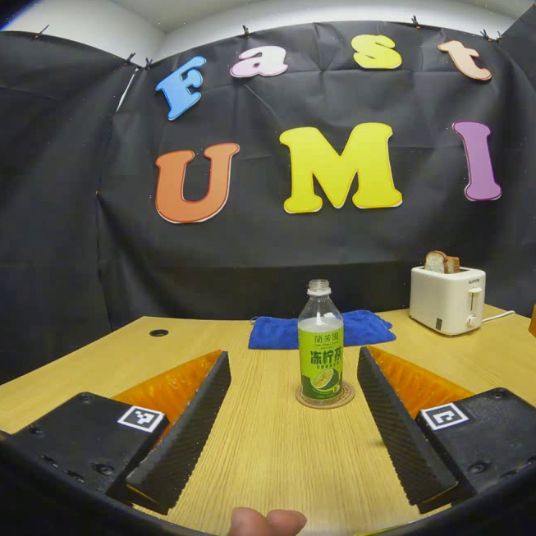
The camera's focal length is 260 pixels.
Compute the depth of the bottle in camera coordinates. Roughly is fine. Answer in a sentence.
From the lens, the bottle is about 285 mm away.

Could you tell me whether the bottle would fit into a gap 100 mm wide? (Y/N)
Y

